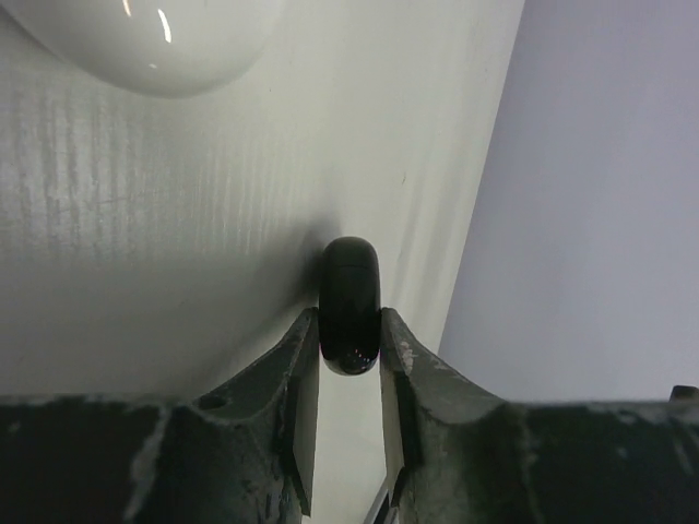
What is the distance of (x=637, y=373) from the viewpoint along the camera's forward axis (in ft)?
2.053

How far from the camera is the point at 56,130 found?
0.058 meters

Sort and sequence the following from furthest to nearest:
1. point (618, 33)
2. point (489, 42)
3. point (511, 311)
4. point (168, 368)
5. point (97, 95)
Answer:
point (511, 311) → point (618, 33) → point (489, 42) → point (168, 368) → point (97, 95)

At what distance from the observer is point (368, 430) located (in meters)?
0.329

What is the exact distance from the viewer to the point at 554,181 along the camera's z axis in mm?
616

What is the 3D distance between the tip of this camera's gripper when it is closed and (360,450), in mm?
213

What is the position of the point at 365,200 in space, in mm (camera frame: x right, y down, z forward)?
(4, -26, 180)

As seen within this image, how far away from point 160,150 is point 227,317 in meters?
0.048

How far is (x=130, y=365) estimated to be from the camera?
8.2 cm

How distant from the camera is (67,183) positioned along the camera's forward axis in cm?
6.1

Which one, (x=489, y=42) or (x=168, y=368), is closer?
(x=168, y=368)

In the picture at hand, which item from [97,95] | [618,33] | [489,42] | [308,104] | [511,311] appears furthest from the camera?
[511,311]

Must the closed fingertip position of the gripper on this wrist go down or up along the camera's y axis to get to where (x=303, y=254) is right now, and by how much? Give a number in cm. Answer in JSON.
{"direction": "up", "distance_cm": 2.1}

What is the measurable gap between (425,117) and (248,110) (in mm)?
158

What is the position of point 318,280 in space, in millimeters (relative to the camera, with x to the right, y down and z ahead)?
(-14, 7, 157)

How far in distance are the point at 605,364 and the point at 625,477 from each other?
0.722 m

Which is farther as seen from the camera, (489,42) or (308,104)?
(489,42)

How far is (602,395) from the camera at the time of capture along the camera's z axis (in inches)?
25.69

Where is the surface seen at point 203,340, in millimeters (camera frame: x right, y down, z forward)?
(-37, 19, 102)

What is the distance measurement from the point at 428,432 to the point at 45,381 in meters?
0.060

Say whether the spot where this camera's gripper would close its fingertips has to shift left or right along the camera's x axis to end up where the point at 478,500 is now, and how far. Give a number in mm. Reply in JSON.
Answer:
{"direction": "right", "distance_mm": 16}

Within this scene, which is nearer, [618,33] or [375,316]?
[375,316]

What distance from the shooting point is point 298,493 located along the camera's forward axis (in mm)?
88

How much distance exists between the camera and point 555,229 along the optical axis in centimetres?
62.9

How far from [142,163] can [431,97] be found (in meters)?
0.197

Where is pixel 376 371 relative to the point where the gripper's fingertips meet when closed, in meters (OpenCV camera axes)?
(0.016, 0.057, 0.146)

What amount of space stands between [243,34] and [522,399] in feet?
2.448
